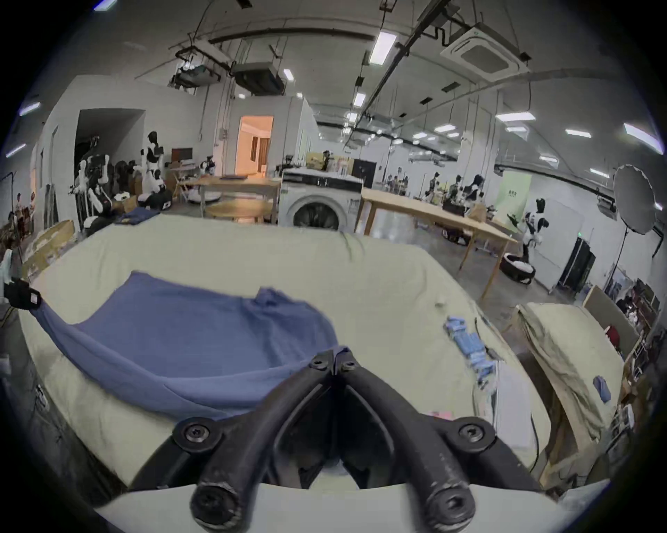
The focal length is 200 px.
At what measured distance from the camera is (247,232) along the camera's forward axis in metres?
0.880

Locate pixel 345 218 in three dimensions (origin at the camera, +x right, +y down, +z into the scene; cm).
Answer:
(9.2, -36.7, 146.5)

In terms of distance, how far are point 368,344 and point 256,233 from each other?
73.3cm

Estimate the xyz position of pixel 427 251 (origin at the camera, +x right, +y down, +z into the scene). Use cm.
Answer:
(152.2, -25.0, 295.0)

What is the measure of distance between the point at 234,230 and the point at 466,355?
1.047 metres

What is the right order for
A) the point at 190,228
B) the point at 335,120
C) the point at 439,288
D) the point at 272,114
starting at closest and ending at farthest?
1. the point at 439,288
2. the point at 190,228
3. the point at 272,114
4. the point at 335,120

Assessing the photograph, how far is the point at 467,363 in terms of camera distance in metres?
0.383

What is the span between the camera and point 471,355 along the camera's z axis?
15.82 inches

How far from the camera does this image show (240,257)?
25.71 inches

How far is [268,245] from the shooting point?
2.553 ft

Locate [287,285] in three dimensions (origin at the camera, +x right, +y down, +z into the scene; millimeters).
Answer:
(-134, 55, 559)

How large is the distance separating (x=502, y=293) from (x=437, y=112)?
7573mm

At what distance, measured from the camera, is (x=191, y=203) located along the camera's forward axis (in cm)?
335.8

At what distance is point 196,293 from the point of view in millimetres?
431

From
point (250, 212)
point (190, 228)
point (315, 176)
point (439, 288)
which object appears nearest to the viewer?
point (439, 288)

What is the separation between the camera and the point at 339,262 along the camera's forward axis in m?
0.744

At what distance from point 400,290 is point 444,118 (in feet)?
27.668

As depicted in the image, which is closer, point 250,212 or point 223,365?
point 223,365

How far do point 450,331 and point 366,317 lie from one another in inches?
9.98

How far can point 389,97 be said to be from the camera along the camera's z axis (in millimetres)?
6302

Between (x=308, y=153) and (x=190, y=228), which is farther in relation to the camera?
(x=308, y=153)

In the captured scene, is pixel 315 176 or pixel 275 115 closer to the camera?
pixel 315 176

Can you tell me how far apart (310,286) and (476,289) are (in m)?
2.342
